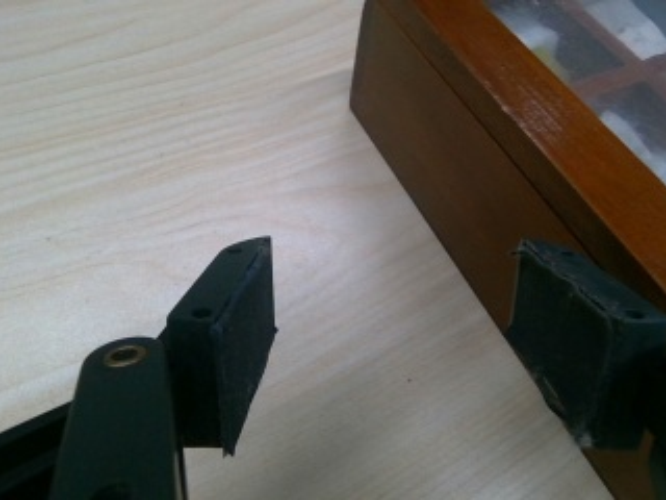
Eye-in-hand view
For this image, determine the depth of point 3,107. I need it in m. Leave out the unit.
0.175
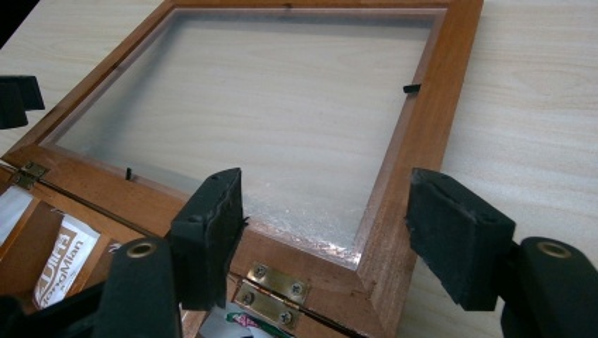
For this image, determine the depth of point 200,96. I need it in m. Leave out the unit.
0.234
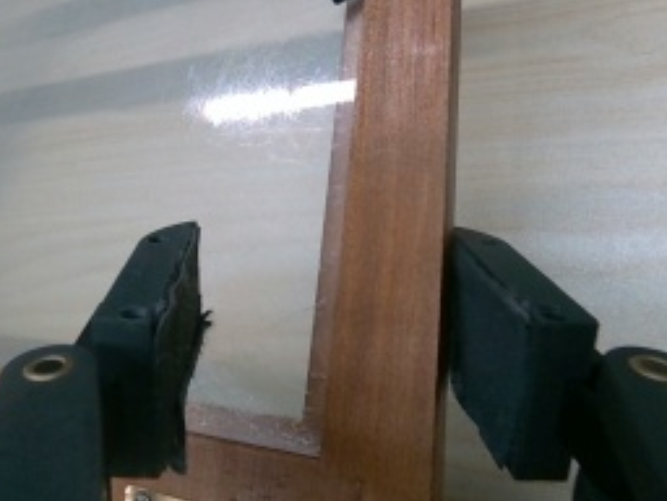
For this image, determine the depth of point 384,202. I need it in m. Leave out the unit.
0.096
